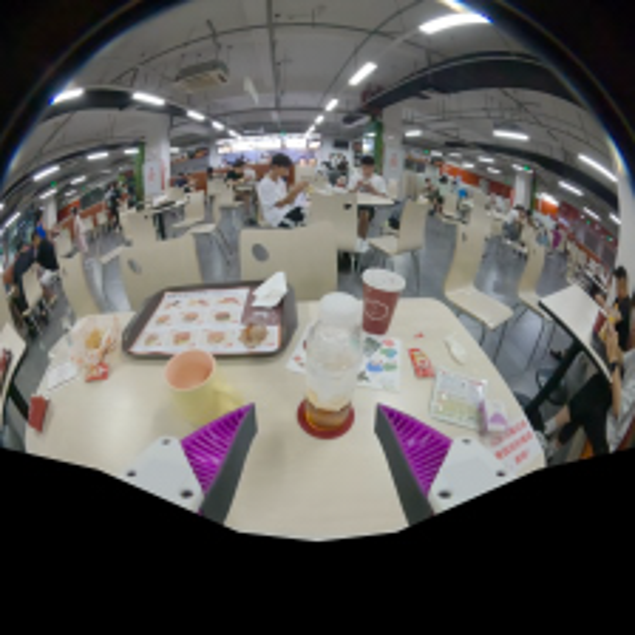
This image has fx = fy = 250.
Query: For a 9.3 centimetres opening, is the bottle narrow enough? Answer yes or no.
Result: yes
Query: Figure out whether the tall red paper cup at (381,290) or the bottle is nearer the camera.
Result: bottle
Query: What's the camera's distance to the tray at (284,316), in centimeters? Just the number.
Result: 54.5
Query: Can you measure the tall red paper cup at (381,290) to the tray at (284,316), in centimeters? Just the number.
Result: 21.6
